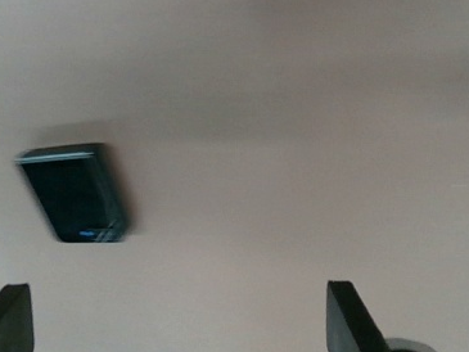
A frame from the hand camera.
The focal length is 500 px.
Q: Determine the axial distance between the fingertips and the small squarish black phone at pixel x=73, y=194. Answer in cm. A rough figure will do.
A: 22 cm
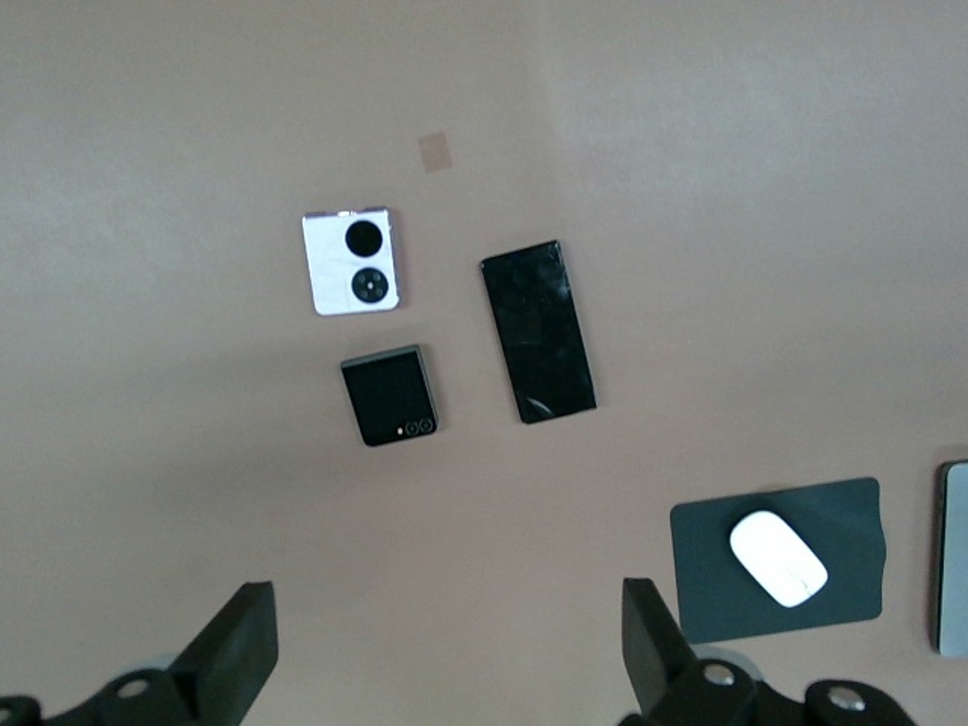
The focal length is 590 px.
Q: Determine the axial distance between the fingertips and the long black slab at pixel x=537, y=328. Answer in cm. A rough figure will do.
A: 37 cm
